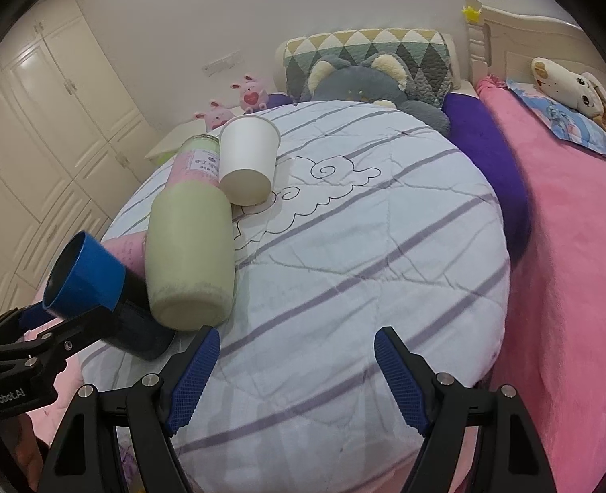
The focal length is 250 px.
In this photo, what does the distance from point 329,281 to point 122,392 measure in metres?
0.14

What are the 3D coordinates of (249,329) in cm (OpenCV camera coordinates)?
(-3.7, 5.7, 16.4)

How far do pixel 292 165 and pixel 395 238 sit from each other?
6.06 inches

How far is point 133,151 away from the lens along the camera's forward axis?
154.2 cm

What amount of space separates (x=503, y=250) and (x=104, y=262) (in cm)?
29.1

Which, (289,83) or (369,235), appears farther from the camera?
(289,83)

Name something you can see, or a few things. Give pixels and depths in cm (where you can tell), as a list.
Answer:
- pink blanket (561, 272)
- blue cup (95, 288): 11.3 cm

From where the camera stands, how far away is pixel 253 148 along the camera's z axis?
226 mm

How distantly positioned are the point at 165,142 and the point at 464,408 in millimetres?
1810

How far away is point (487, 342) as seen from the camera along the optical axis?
0.12 meters

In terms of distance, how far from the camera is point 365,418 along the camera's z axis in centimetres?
11.0

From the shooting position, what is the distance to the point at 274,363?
5.64 inches

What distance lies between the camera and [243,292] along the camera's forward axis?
0.19m

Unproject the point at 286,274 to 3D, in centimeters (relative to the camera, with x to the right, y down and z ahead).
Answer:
(-1.3, 2.1, 18.4)

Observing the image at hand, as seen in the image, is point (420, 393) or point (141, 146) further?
point (141, 146)

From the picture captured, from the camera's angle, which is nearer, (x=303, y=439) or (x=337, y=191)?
(x=303, y=439)

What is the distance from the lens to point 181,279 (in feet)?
0.45

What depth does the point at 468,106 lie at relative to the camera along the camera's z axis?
0.54 m
